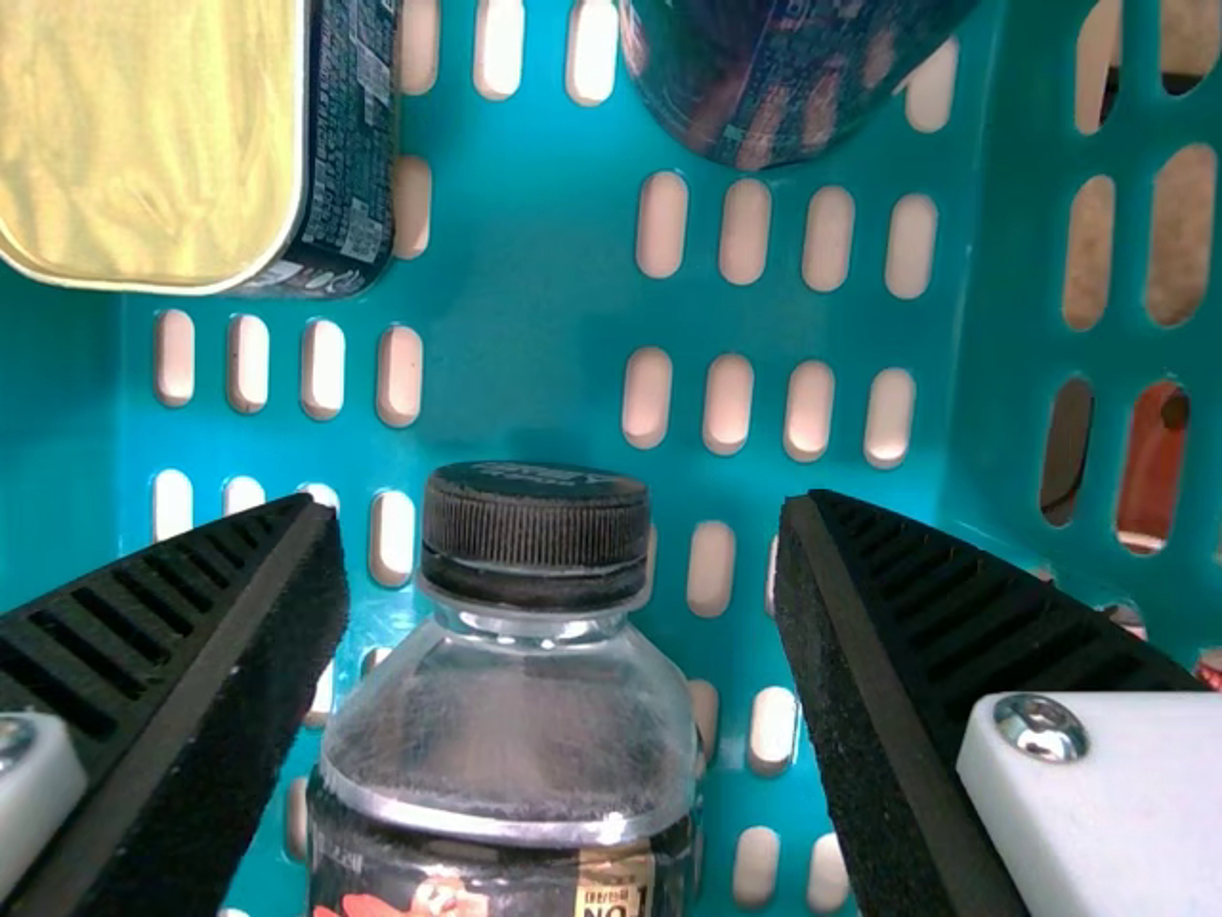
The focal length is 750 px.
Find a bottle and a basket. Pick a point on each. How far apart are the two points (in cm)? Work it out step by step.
Bottle: pixel (506, 772), depth ~ 11.0 cm
Basket: pixel (149, 411), depth ~ 17.2 cm
Difference across the image ~ 10.8 cm
Depth difference = 17.2 - 11.0 = 6.2 cm
Distance = sqrt(difference across the image**2 + depth difference**2) = sqrt(10.8**2 + 6.2**2) = 12.5 cm
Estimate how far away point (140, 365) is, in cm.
17.1
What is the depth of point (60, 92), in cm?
11.5
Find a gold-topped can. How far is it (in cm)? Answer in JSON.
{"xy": [197, 148], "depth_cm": 11.5}
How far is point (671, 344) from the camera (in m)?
0.166
